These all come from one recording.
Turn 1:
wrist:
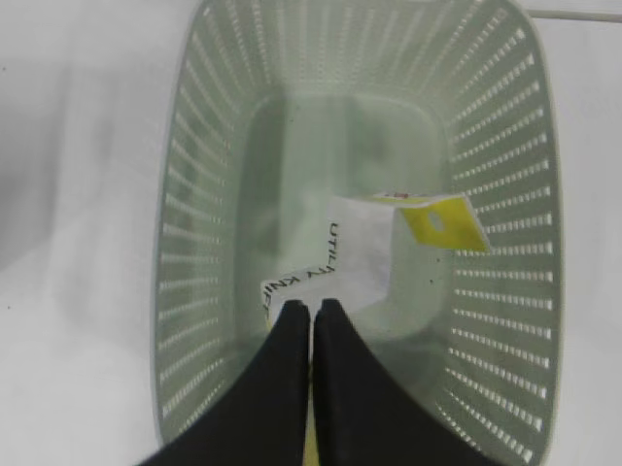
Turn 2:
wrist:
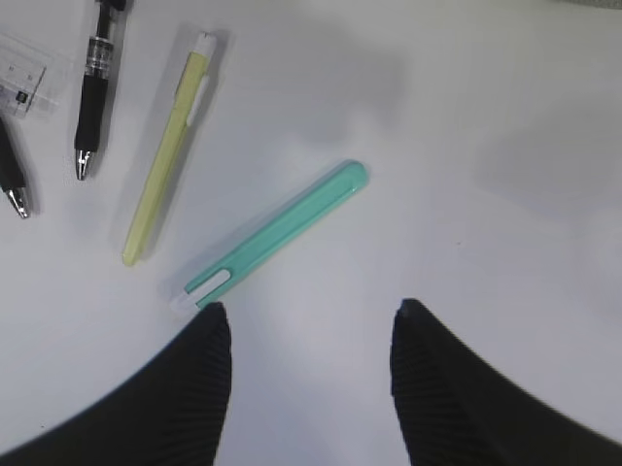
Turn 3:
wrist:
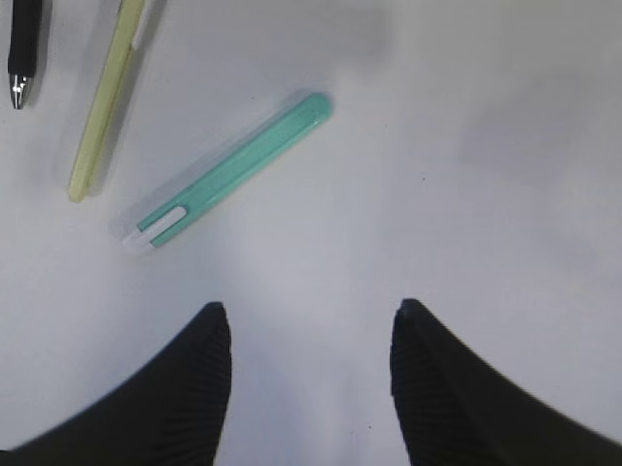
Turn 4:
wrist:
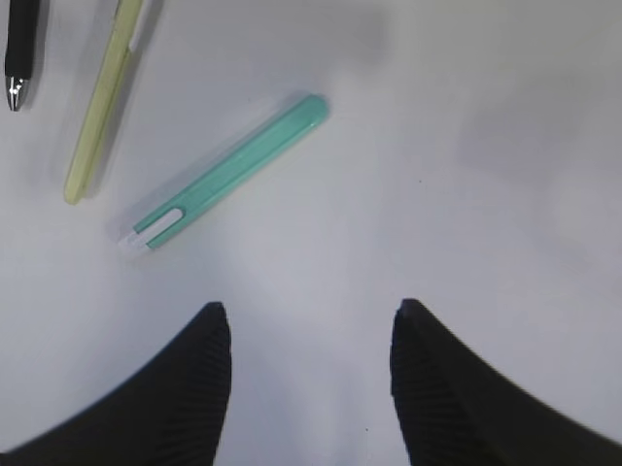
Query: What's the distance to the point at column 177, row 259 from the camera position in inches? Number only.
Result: 10.3
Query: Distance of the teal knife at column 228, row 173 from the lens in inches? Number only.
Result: 9.7
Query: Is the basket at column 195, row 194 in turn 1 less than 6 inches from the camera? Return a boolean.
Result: false
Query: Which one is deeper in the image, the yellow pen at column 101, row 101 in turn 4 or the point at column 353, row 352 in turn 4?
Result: point at column 353, row 352 in turn 4
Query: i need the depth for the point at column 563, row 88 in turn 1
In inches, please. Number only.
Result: 11.3
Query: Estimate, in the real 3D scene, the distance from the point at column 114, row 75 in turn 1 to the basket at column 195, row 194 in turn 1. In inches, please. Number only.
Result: 4.0
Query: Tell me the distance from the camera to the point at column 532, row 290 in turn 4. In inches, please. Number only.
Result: 11.2
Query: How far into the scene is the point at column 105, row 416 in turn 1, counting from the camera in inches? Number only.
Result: 10.0
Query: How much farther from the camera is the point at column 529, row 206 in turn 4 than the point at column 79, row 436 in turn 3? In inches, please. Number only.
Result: 8.2
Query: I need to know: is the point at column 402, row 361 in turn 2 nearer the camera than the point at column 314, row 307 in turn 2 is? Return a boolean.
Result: true
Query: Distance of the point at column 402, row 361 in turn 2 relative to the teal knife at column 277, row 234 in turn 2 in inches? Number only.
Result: 6.2
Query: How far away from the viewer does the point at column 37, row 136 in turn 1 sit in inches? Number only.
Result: 10.7
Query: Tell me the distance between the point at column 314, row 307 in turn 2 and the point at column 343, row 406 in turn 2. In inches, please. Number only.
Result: 2.4
